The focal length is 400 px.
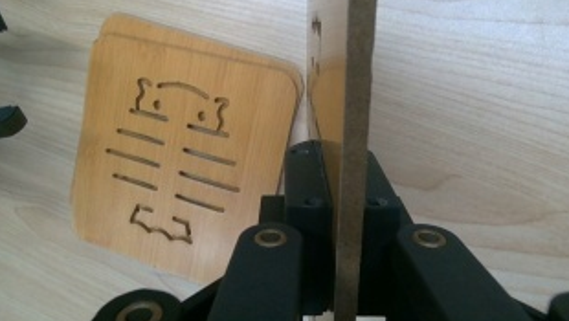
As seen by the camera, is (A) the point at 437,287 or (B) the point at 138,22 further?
(B) the point at 138,22

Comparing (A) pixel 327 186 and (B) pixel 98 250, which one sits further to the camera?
(B) pixel 98 250

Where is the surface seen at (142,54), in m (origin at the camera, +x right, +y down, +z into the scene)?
(-0.087, -0.066, 0.245)

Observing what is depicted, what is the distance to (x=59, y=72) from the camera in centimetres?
27.6

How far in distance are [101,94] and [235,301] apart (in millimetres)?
238

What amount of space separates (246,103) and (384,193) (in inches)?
6.24

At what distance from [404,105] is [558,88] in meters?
0.073

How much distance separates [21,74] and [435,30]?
0.280 metres

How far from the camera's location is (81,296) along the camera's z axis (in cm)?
30.0

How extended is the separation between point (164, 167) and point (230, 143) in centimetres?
4.9

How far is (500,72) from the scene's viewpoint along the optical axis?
195 mm

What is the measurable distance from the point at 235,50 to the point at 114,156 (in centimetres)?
10.8

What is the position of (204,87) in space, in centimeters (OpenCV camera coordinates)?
(-4.7, -4.3, 23.6)

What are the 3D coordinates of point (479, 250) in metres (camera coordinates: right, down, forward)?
(0.104, 0.048, 0.210)

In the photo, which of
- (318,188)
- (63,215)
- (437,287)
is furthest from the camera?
(63,215)

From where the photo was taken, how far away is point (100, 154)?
266mm

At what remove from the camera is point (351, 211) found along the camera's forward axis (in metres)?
0.070

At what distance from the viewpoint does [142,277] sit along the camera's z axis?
27.9 cm

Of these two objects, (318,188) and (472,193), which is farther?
(472,193)

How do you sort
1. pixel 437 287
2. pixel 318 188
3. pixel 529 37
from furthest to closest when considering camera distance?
pixel 529 37 → pixel 318 188 → pixel 437 287

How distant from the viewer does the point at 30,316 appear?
320 mm

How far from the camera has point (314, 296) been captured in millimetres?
82

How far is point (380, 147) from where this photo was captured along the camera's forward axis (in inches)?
8.59
